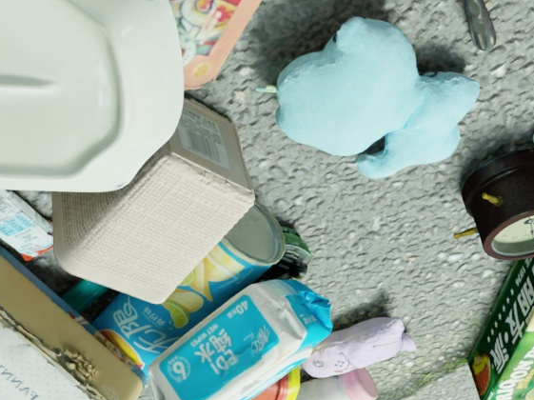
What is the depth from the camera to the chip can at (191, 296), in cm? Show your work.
Edges: (114, 346), (274, 216)
True size across the view: about 16.3 cm
Size in pixels = sqrt((274 - 114)^2 + (346 - 216)^2) = 206 px
Focal length: about 870 px
Distance = focal length * true size / size in pixels = 870 * 16.3 / 206 = 68.8 cm
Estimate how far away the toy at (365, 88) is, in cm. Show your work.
Edges: (287, 65), (456, 150)
True size across the view: about 12.4 cm
Size in pixels = sqrt((456 - 287)^2 + (150 - 65)^2) = 189 px
Distance = focal length * true size / size in pixels = 870 * 12.4 / 189 = 57.1 cm
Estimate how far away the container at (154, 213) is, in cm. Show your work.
Edges: (59, 264), (238, 137)
True size across the view: about 14.6 cm
Size in pixels = sqrt((238 - 59)^2 + (264 - 137)^2) = 219 px
Distance = focal length * true size / size in pixels = 870 * 14.6 / 219 = 58.0 cm
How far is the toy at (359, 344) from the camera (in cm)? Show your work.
Edges: (302, 365), (405, 329)
True size across the view: about 10.3 cm
Size in pixels = sqrt((405 - 302)^2 + (365 - 329)^2) = 109 px
Distance = focal length * true size / size in pixels = 870 * 10.3 / 109 = 82.2 cm
